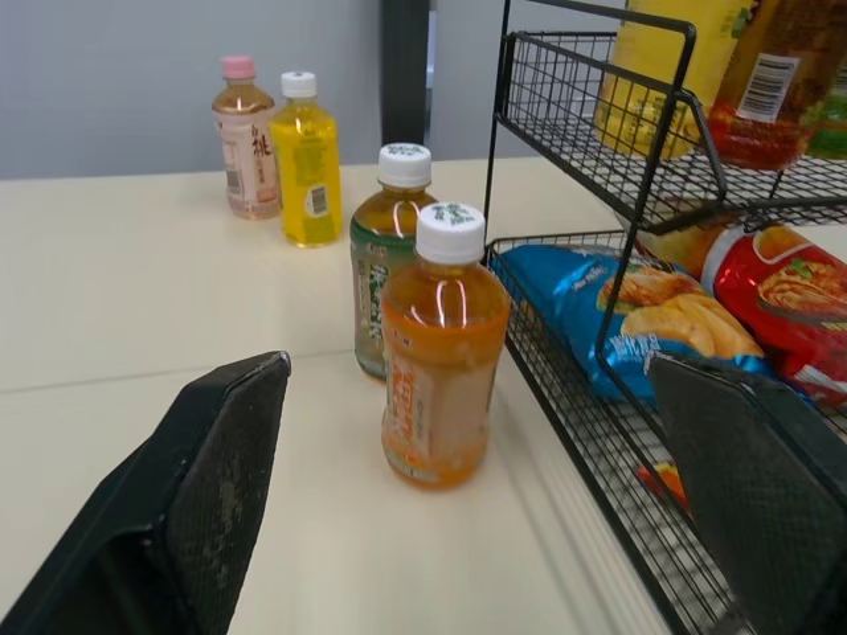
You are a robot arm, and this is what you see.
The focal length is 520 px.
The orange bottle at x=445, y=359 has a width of 2 in.
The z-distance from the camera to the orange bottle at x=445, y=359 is 9 in.
